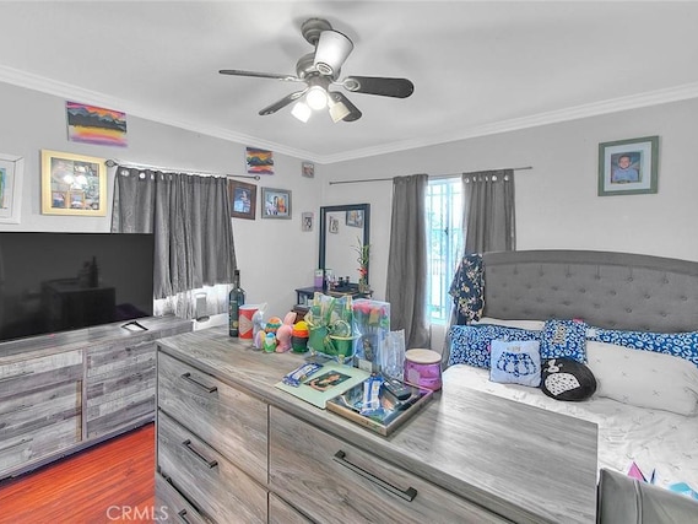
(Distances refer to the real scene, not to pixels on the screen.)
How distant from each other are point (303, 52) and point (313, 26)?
319 mm

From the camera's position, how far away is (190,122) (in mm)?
3253

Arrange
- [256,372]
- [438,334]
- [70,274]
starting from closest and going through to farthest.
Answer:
[256,372], [70,274], [438,334]

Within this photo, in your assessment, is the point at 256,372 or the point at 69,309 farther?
the point at 69,309

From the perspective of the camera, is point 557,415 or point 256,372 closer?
point 557,415

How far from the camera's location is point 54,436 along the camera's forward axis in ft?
7.34

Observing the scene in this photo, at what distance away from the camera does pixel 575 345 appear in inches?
93.4

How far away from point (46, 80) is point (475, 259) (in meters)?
3.58

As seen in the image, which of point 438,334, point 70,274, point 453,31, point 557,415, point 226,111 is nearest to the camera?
point 557,415

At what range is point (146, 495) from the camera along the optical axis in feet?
6.72

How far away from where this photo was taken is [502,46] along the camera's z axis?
6.49ft

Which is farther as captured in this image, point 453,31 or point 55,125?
point 55,125

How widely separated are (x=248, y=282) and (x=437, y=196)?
2255 mm

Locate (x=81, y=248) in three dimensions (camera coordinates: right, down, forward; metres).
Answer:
(-1.91, -0.10, 2.50)

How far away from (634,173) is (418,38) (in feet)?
6.57

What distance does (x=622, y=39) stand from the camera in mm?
1897

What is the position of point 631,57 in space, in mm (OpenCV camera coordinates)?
(1657, -1203, 2063)

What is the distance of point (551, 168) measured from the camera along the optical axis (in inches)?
118

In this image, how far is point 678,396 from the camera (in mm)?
1965

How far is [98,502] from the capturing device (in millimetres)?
1988

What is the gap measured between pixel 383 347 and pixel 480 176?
103 inches

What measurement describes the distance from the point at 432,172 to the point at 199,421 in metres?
3.16

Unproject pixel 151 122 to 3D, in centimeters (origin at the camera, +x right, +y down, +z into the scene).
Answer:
(-170, -121, 303)
